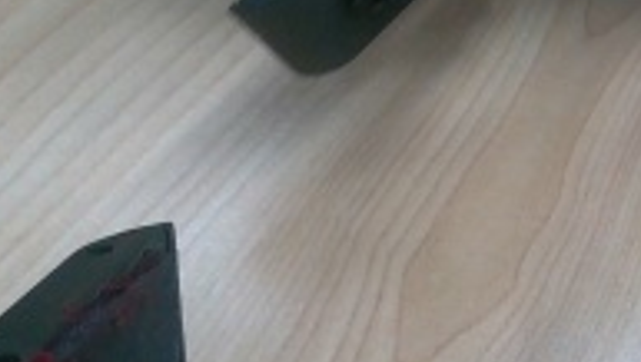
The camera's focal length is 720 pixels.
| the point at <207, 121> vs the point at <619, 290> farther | the point at <207, 121> |
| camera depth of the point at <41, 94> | 18cm |
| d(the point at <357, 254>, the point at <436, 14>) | 9cm |
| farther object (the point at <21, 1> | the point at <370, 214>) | the point at <21, 1> |
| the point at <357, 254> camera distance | 16cm |
